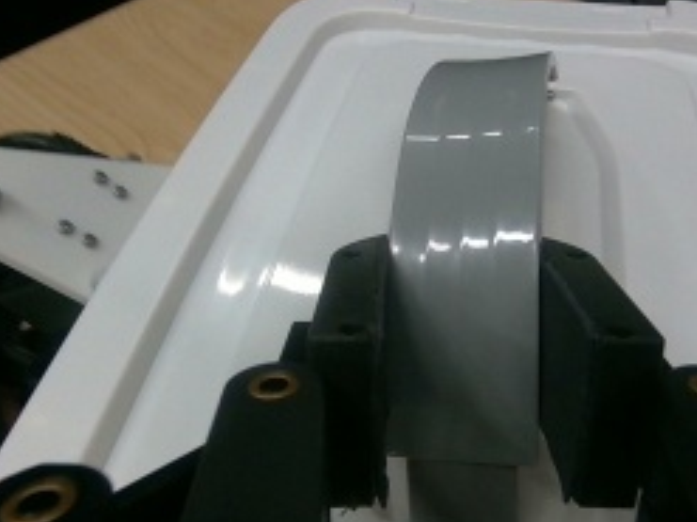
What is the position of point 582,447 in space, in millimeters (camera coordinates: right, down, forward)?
(30, 24, 77)

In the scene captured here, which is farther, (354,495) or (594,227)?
(594,227)

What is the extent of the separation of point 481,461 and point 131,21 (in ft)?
1.783

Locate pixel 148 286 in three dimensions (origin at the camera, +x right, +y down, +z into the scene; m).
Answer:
(-0.045, 0.006, 0.143)

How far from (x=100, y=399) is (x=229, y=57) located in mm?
422

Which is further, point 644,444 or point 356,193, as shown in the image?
point 356,193

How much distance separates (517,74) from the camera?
14.4 cm

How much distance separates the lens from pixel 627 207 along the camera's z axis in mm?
169

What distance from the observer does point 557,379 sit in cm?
8.6

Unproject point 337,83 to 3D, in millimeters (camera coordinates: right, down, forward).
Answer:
(-4, -62, 215)

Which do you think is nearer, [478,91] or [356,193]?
[478,91]

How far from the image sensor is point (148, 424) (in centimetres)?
11.5

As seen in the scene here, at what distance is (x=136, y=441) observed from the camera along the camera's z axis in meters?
0.111

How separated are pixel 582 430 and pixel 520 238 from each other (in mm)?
34

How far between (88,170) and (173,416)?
111mm

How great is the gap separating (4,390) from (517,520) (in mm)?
177

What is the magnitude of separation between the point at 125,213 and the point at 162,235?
42 millimetres

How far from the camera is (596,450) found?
76 millimetres

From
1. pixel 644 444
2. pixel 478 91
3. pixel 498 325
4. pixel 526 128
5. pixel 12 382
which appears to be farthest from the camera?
pixel 12 382

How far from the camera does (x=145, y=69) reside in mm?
488

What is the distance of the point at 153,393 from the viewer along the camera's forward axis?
0.403 ft

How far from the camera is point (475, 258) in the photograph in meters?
0.101

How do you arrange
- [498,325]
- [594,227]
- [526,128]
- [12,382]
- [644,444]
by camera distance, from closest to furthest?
[644,444], [498,325], [526,128], [594,227], [12,382]
